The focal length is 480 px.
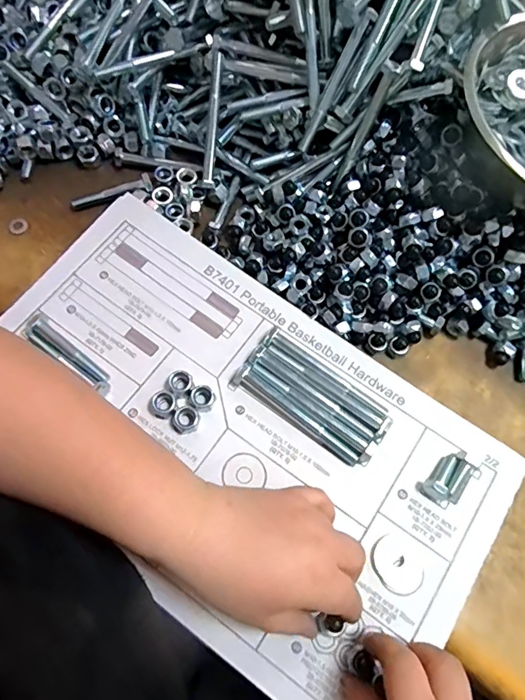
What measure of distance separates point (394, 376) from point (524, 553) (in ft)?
0.51

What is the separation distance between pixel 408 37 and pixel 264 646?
0.43 m

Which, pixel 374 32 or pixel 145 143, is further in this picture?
pixel 145 143

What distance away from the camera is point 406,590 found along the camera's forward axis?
1.021ft

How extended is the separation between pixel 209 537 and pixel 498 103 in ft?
1.20

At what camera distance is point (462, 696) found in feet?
0.81

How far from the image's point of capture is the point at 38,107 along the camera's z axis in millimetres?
422

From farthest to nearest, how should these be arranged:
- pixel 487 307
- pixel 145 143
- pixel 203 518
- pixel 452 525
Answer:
pixel 145 143 > pixel 487 307 > pixel 452 525 > pixel 203 518

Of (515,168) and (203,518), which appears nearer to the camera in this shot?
(203,518)

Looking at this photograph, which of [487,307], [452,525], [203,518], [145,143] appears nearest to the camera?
[203,518]

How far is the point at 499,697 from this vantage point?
310mm

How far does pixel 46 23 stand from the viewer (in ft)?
1.34

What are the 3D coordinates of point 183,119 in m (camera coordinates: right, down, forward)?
(-0.072, -0.211, 0.437)

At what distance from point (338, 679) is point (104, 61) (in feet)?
1.60

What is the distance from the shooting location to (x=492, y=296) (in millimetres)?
382

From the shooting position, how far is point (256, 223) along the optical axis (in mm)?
414

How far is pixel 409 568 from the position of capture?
315 mm

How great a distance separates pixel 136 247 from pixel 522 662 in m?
0.41

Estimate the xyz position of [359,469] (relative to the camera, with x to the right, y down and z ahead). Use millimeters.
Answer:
(69, 85, 340)

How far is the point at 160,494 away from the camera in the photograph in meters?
0.24

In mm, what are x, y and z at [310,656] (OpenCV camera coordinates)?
(30, 190, 296)

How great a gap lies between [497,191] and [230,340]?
0.788 feet

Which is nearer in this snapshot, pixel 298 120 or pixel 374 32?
pixel 374 32
